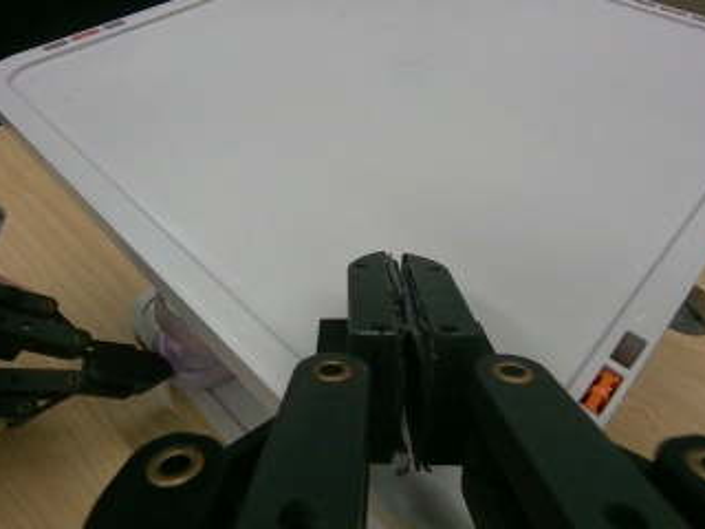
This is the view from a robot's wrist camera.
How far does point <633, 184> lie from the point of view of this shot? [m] 0.144 metres
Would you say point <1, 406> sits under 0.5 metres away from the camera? yes
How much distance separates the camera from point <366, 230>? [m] 0.132 metres
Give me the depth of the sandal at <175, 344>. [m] 0.256 metres
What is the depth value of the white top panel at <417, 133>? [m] 0.161 metres
